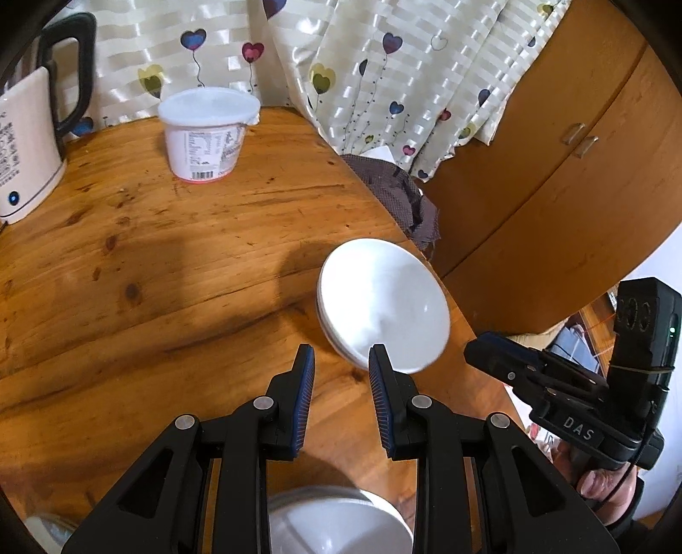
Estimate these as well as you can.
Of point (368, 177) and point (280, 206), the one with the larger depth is point (368, 177).
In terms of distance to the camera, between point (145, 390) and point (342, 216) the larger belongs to point (342, 216).
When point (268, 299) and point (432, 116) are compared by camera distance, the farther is point (432, 116).
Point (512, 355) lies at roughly 140 millimetres from the camera.
